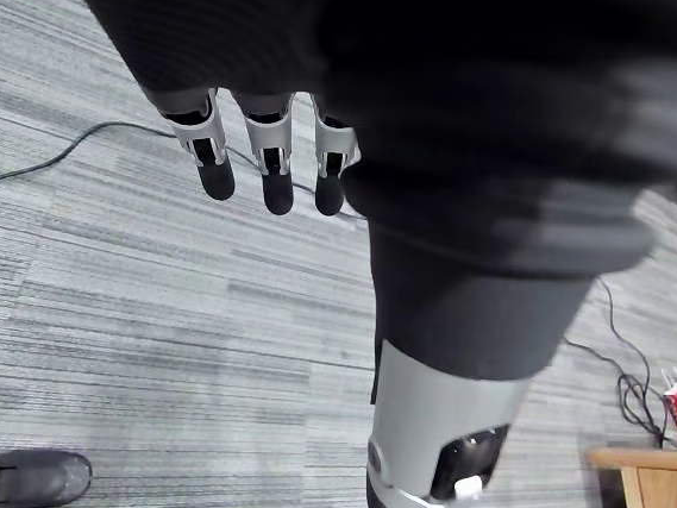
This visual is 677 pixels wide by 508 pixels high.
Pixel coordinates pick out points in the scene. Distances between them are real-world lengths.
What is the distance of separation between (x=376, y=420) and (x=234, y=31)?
0.277 feet

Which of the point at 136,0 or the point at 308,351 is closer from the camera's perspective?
the point at 136,0

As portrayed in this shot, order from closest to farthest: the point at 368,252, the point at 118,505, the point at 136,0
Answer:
1. the point at 136,0
2. the point at 118,505
3. the point at 368,252

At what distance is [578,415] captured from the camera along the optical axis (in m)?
0.980

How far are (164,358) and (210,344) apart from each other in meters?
0.068

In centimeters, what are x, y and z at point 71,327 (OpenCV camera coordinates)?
(-38.3, 10.6, 52.3)

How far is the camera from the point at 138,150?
63.6 cm

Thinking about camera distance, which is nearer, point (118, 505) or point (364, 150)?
point (364, 150)

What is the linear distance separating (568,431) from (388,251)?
116.5cm

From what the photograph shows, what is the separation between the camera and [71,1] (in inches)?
26.22

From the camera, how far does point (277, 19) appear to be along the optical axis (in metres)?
0.062

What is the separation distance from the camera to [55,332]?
0.513 meters

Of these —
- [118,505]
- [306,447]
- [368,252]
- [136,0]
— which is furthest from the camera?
[368,252]

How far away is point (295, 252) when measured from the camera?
0.719 meters

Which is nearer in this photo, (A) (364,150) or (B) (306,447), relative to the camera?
(A) (364,150)

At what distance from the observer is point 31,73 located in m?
0.603

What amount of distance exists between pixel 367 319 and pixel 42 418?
1.751ft

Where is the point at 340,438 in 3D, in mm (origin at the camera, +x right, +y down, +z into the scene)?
(4, 335, 650)

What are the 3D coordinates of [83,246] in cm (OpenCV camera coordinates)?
(-39.1, -1.1, 55.8)

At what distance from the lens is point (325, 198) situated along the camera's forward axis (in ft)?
0.595

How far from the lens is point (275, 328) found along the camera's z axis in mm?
654

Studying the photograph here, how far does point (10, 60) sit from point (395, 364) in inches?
32.85

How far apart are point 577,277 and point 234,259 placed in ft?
2.101
